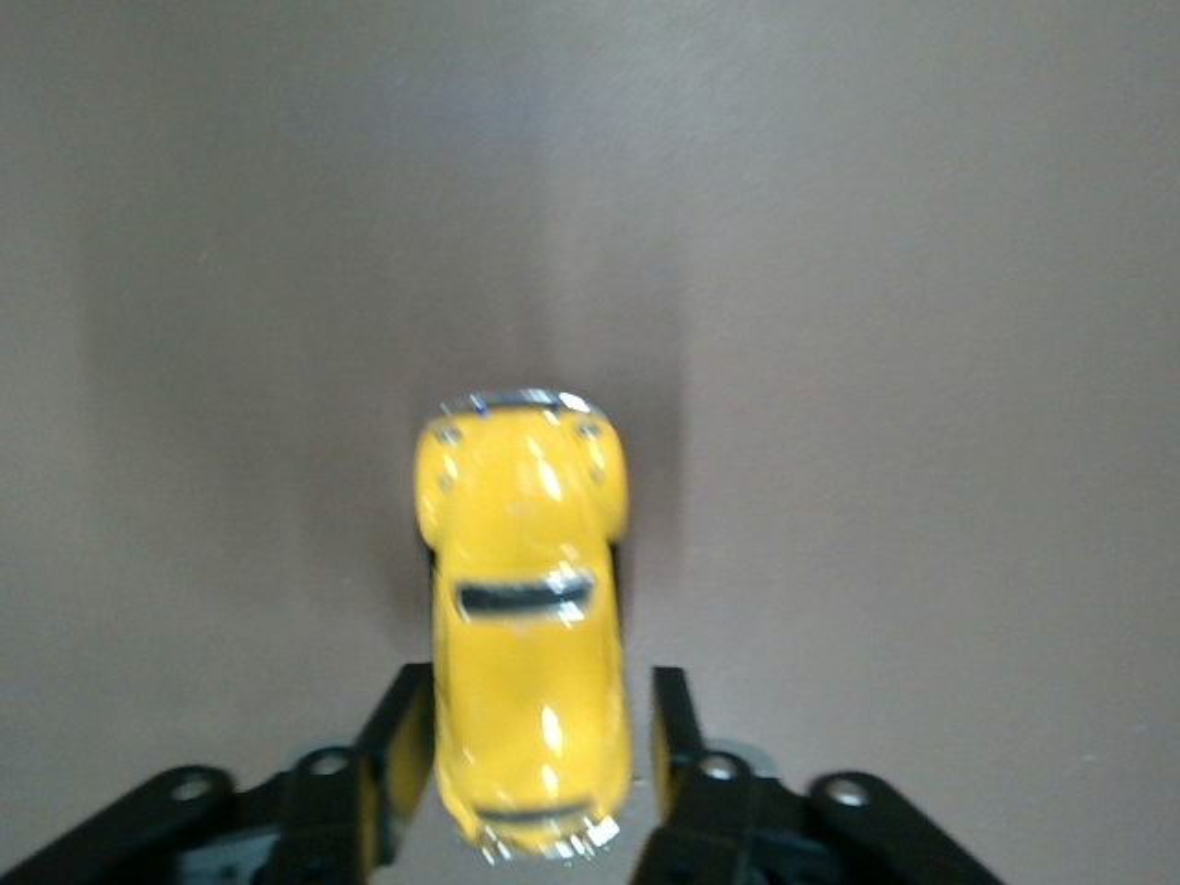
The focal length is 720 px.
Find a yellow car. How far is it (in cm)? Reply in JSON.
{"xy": [519, 469], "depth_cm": 13.9}
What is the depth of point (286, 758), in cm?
17.4
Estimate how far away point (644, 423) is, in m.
0.174
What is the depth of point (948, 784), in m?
0.192
